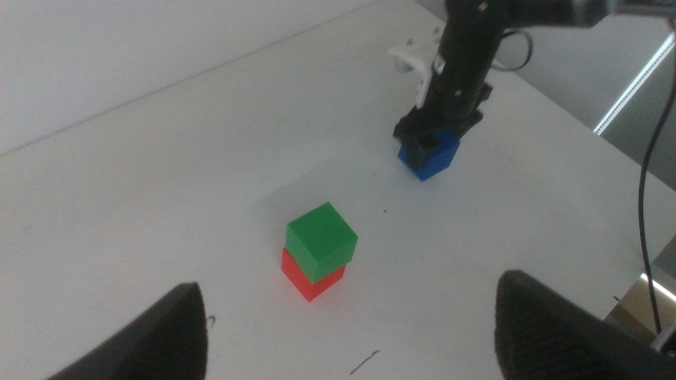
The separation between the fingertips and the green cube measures 13 in.
